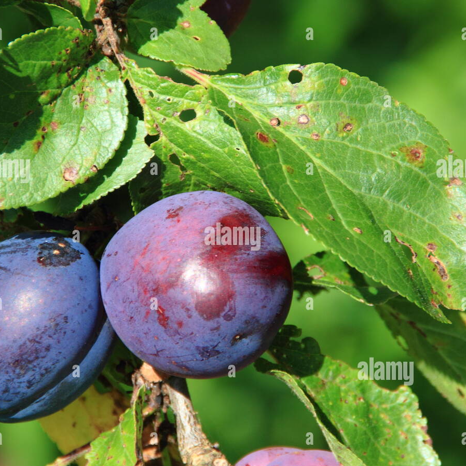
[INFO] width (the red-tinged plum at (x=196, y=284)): 1.5 inches
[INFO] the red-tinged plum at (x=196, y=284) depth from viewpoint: 7.2 inches
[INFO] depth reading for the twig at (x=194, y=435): 8.1 inches
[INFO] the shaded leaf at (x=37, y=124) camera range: 7.4 inches
